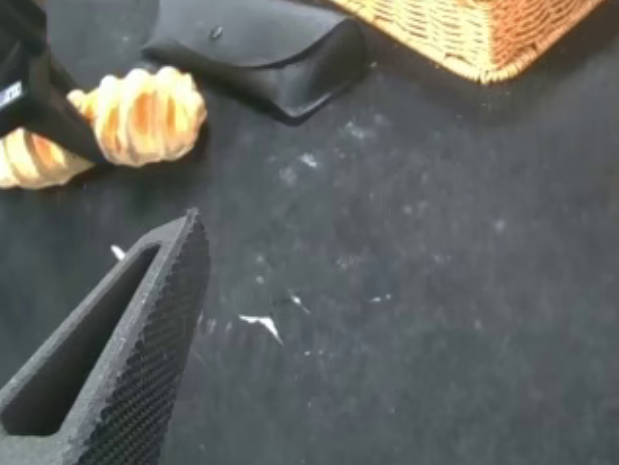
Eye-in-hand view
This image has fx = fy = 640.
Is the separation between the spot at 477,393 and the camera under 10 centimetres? no
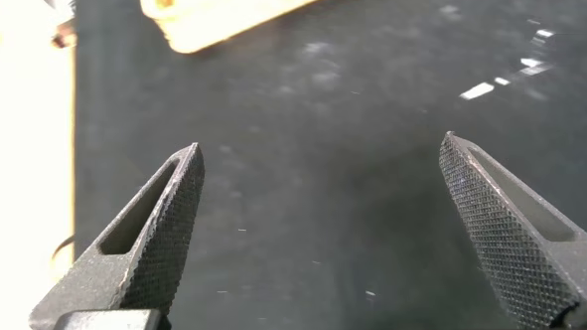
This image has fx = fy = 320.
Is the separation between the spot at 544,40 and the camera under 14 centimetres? no
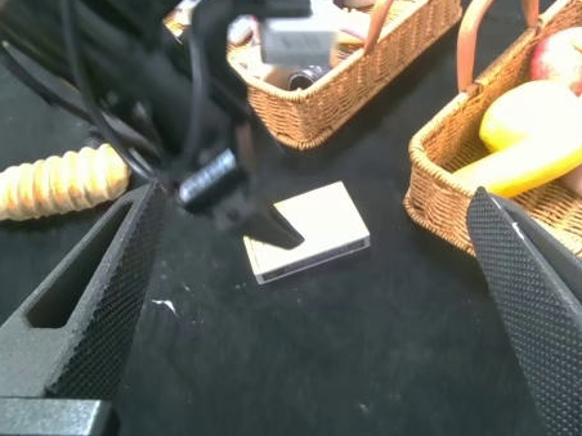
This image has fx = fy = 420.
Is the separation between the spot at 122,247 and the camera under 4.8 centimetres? no
